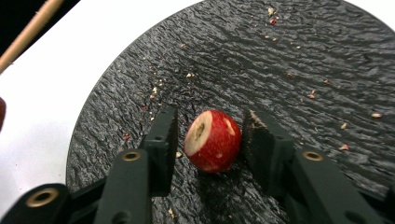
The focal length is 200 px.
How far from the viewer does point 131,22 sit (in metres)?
0.269

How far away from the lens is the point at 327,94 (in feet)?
0.343

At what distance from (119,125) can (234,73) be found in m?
0.095

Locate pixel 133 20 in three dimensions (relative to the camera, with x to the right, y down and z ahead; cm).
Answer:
(-8.5, -12.3, 27.1)

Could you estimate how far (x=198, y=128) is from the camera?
0.093 m

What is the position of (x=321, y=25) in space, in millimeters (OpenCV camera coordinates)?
(76, -52, 122)

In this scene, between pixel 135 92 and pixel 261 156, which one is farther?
pixel 135 92

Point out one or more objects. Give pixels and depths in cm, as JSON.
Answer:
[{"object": "black textured plate", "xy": [279, 60], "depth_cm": 12.9}]

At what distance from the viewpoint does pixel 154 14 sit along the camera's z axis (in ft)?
0.842

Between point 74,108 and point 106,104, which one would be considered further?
point 74,108

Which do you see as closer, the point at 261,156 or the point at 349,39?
the point at 261,156

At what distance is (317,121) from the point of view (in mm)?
101

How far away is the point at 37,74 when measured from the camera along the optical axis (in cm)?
30.5

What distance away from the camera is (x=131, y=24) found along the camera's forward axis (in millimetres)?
267

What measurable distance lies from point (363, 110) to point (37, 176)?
250 mm

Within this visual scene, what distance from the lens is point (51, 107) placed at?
241 mm

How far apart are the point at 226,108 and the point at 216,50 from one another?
0.053 metres

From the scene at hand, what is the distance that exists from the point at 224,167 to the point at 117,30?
0.850ft
